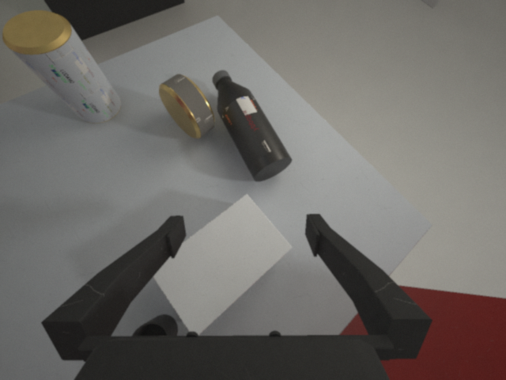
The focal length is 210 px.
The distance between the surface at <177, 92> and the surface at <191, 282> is 224 mm.
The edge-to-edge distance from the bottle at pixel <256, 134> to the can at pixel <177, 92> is 13 mm.
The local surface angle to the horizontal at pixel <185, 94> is 18°.
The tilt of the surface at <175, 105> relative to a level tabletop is 89°.
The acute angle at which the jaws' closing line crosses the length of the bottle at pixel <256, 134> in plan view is 64°.
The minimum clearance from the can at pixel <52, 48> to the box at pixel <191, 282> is 240 mm.
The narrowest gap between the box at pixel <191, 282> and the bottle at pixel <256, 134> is 34 mm.
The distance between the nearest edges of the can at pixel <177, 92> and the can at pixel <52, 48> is 76 mm.
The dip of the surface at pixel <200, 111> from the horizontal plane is 53°.
